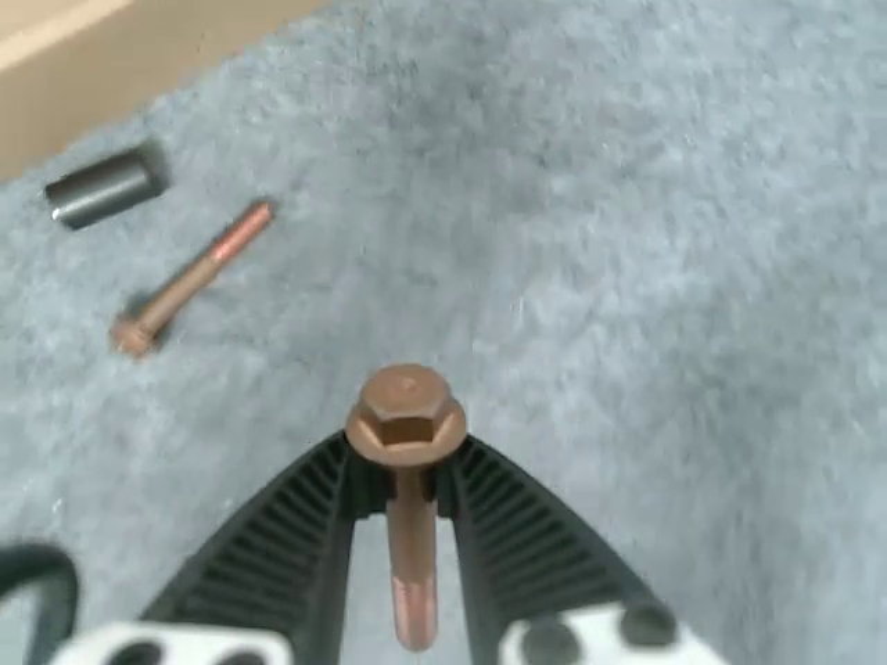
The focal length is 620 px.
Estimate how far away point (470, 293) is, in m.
0.26
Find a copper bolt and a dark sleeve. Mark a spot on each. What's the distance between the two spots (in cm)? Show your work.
Copper bolt: at (405, 478), depth ≈ 11.4 cm
Dark sleeve: at (104, 187), depth ≈ 21.8 cm
Gap in the image plane ≈ 13.4 cm
Depth gap = 21.8 − 11.4 = 10.4 cm
Distance = √(gap in the image plane² + depth gap²) = √(13.4² + 10.4²) = 17.0 cm
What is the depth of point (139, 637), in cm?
7.2
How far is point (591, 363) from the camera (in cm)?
27.8
